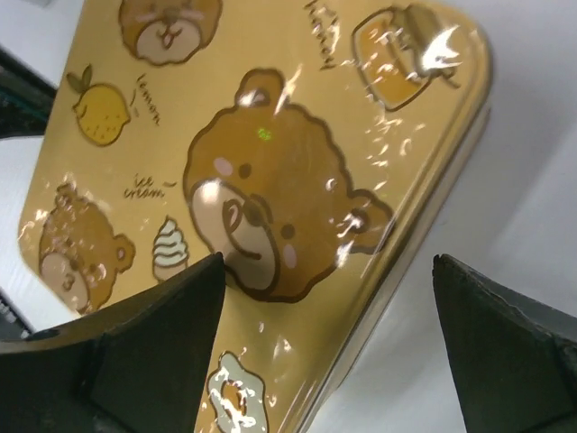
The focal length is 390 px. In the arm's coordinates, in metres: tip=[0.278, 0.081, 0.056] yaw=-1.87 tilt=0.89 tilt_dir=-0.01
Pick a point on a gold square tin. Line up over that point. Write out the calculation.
Gold square tin: pixel (266, 125)
Where the gripper would land: (328, 261)
Gap right in the picture ~ -0.020 m
Gap up in the picture ~ 0.051 m
Picture right, in the arm's axes = (cos(yaw), sin(yaw)) = (cos(-1.87), sin(-1.87)) = (-0.295, -0.956)
Picture up, in the arm's axes = (-sin(yaw), cos(yaw)) = (0.956, -0.295)
Move = gap right * picture right + gap up * picture up = -0.020 * (-0.295, -0.956) + 0.051 * (0.956, -0.295) = (0.055, 0.004) m
Goal = tip + move = (0.278, 0.081) + (0.055, 0.004) = (0.333, 0.085) m
Length of the move = sqrt(0.055**2 + 0.004**2) = 0.055 m
Lined up to begin with (within 0.02 m)? 0.055 >= 0.02, so no
